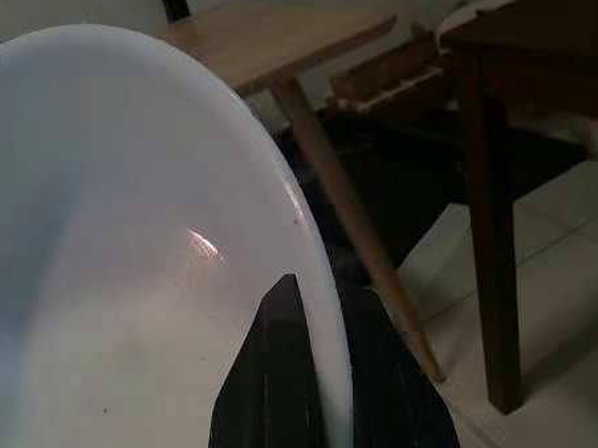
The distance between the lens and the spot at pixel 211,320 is 11.8 cm.
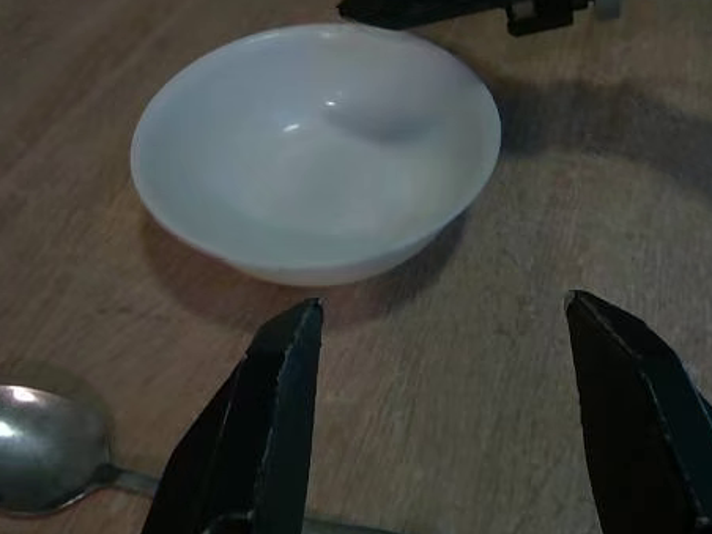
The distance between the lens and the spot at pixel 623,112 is 33.2 cm.
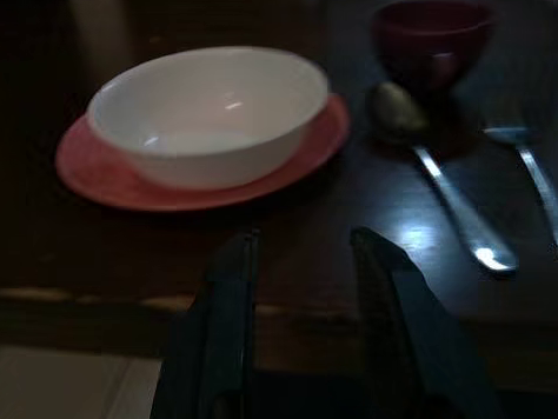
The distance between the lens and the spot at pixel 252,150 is 25.9 cm.
